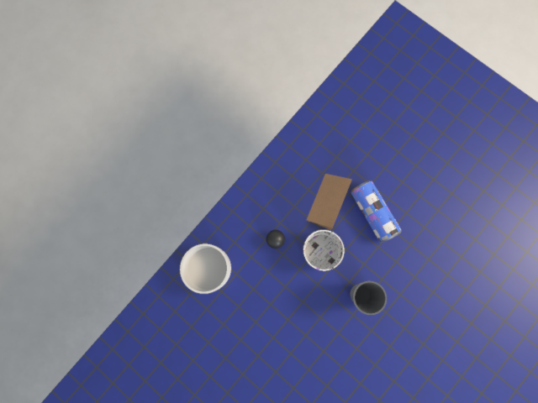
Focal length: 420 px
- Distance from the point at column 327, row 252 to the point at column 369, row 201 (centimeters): 14.7
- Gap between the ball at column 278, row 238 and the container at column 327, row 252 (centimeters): 4.5
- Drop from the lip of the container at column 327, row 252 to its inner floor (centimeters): 6.3
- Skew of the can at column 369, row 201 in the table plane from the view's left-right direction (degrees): 61
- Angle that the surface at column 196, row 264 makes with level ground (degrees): 0
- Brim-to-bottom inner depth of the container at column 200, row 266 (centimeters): 4.8
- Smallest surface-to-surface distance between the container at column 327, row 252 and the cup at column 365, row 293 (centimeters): 5.6
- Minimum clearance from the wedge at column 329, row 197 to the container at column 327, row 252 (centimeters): 1.2
